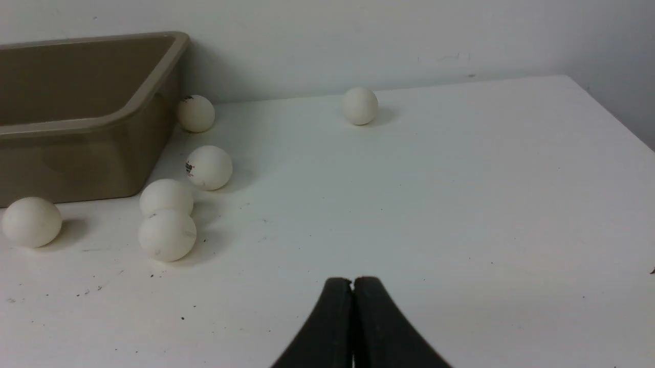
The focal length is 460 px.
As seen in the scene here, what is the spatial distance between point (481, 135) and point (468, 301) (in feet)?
0.714

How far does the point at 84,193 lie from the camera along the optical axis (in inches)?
16.50

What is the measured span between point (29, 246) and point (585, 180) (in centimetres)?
46.2

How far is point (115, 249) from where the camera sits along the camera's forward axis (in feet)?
1.194

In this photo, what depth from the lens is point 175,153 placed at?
19.10 inches

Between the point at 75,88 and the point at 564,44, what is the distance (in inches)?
22.88

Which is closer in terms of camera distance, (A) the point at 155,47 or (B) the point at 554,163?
(B) the point at 554,163

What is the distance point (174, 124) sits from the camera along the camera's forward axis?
0.525 meters

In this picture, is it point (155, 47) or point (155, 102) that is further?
point (155, 47)

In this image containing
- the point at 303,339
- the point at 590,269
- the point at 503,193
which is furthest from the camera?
the point at 503,193

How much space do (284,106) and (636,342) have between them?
42.2cm

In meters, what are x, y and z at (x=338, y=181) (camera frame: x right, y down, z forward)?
(0.001, -0.010, 0.418)

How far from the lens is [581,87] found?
1.964ft

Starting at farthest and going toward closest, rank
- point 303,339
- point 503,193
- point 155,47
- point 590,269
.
point 155,47, point 503,193, point 590,269, point 303,339

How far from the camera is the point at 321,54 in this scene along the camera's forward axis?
55.3cm

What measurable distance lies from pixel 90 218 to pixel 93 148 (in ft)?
0.208

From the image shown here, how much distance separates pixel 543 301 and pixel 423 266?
0.258 feet

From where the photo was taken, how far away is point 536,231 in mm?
350

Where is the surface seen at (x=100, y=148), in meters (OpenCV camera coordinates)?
(-0.193, -0.035, 0.380)

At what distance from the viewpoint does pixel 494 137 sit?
0.461 meters

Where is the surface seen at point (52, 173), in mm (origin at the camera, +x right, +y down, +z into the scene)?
(-242, -16, 398)

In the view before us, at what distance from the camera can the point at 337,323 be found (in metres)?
0.091
